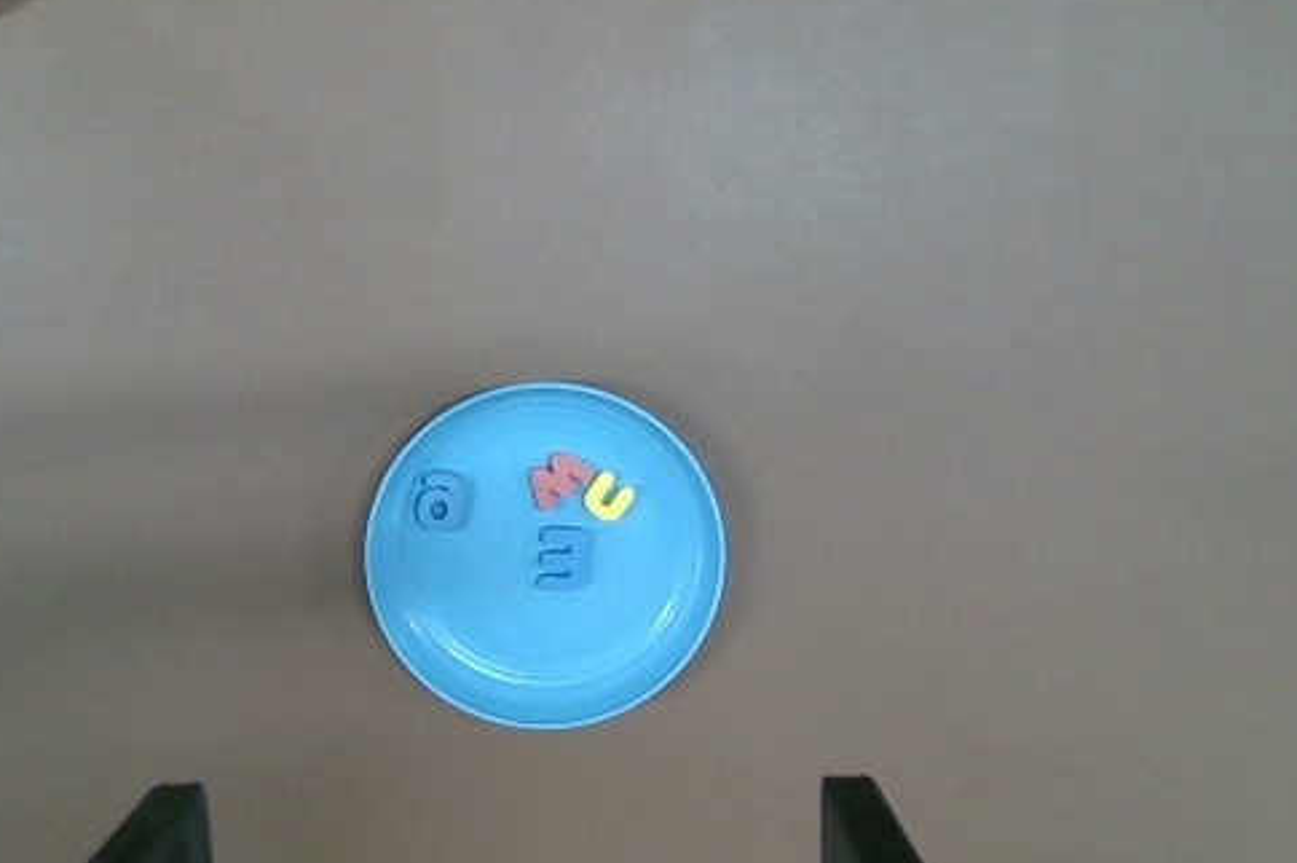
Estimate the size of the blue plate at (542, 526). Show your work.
Physical size ≈ 19.7 cm
Edge pixels: (365, 556), (724, 556)
Size in the image = 724 − 365 = 359 px
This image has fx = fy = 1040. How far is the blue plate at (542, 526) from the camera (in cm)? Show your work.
Depth = focal length × physical size / size in the image = 1040 × 19.7 / 359 = 57.1 cm
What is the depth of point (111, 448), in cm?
58.2
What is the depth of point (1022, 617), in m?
0.600
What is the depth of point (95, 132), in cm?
55.3
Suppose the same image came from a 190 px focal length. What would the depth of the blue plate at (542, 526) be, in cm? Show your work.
Depth = focal length × physical size / size in the image = 190 × 19.7 / 359 = 10.4 cm
